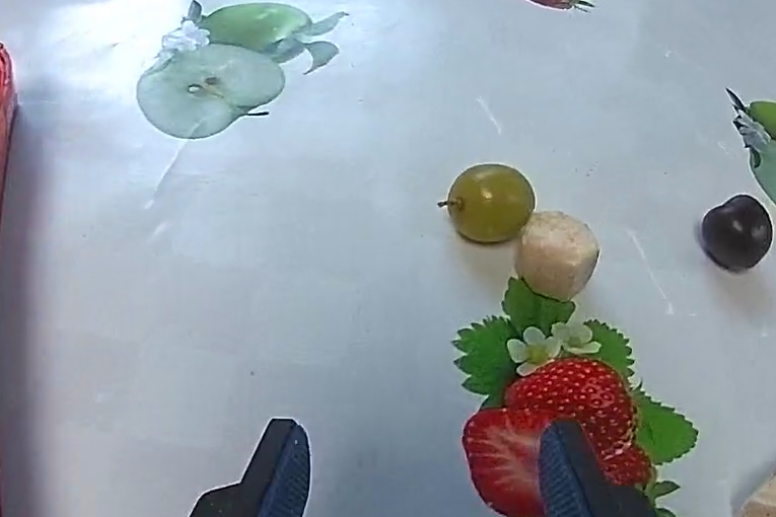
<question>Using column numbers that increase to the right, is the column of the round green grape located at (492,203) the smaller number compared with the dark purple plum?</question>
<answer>Yes.</answer>
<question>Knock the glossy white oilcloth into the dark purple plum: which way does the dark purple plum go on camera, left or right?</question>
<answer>Right.</answer>
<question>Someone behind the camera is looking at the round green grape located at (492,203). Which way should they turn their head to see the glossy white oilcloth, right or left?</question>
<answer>Left.</answer>
